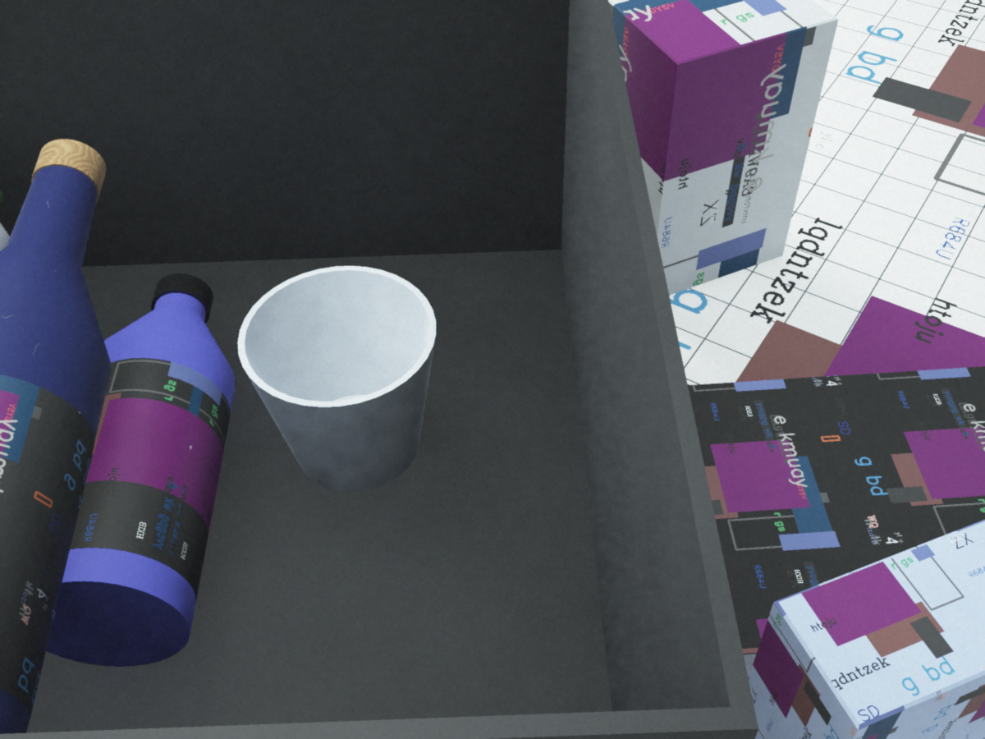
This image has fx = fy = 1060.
Query: Where along the depth axis is the cup at x=341, y=360, counting from the camera? Spell it out.
Result: Fifty-four centimetres
Query: How much distance separates the camera from the point at x=803, y=181? Spell it out.
Result: Sixty-eight centimetres
Query: Tell me how much more distant the box at x=722, y=122 is than the point at x=648, y=718. Spell it out.
Result: Thirty-two centimetres
Query: Tell me how far it is between the cup at x=341, y=360 and the point at x=971, y=353. Spell it out.
Result: Thirty-four centimetres
Query: the depth at the point at x=684, y=507? Spell it out.
Result: Twenty-five centimetres
Query: The bottle at x=148, y=487 or the point at x=721, y=217, farther from camera?
Result: The point at x=721, y=217
Query: What distance is the point at x=171, y=654 from the camera at? Spell it out.
Result: Forty-five centimetres
Query: For this photo, is the point at x=686, y=468 or the point at x=971, y=353 closer to the camera?
Result: The point at x=686, y=468
